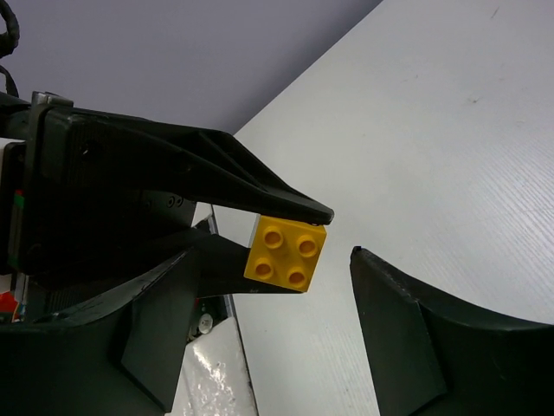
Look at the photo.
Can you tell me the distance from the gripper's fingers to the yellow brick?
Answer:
0.008 m
